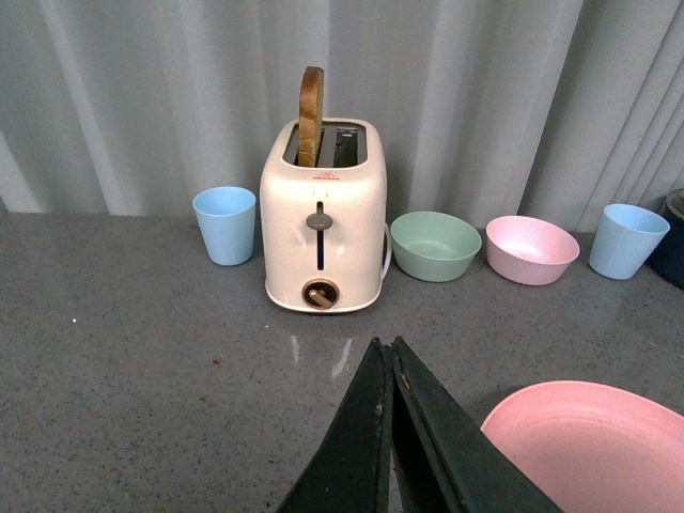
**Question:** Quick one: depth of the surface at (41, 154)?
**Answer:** roughly 24.5 inches

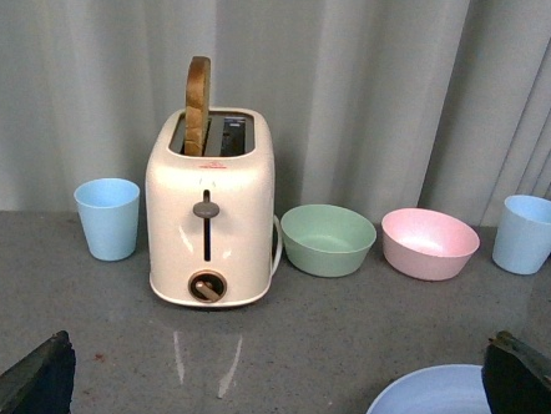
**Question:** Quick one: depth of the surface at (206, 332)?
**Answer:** roughly 19.9 inches

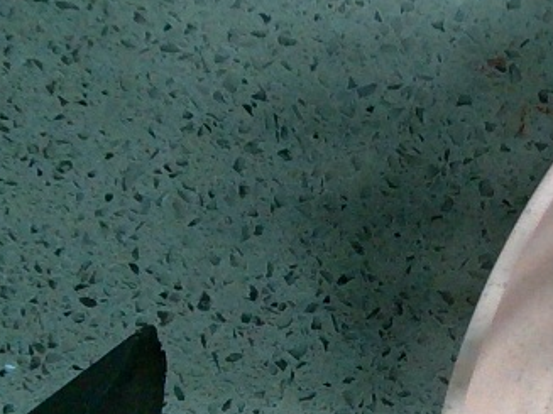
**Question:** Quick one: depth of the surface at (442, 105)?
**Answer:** roughly 4.9 inches

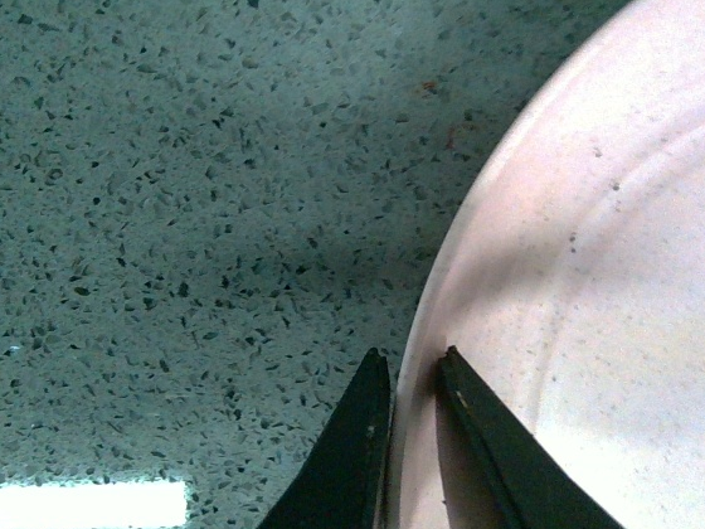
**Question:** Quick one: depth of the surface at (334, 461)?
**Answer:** roughly 2.7 inches

